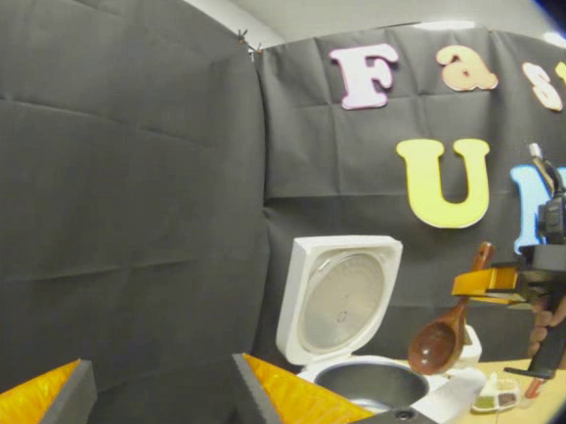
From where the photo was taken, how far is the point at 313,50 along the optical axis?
1.296m

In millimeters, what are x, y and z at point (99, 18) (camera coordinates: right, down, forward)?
(-438, -643, 607)

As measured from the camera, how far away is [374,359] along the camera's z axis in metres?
0.562

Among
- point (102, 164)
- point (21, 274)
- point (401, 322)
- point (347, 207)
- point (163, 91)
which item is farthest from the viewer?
point (347, 207)

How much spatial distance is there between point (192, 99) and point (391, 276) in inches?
33.07

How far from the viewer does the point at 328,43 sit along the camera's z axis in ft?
4.163

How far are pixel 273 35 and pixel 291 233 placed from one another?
316.2 centimetres

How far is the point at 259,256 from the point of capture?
3.805 ft

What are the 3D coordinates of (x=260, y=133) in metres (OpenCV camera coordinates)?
(-0.079, -0.373, 1.282)

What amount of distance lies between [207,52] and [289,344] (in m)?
1.172

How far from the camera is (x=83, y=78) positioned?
1.874ft

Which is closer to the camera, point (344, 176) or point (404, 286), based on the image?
point (404, 286)

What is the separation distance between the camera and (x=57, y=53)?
0.500 metres

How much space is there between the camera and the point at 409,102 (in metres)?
1.078

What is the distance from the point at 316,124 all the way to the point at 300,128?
0.070 m

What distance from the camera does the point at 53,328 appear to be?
0.484 metres

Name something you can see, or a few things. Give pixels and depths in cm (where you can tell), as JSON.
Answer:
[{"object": "white rice cooker", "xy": [350, 329], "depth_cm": 57.7}, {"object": "wooden spoon", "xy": [443, 336]}]

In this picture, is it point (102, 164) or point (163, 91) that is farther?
point (163, 91)
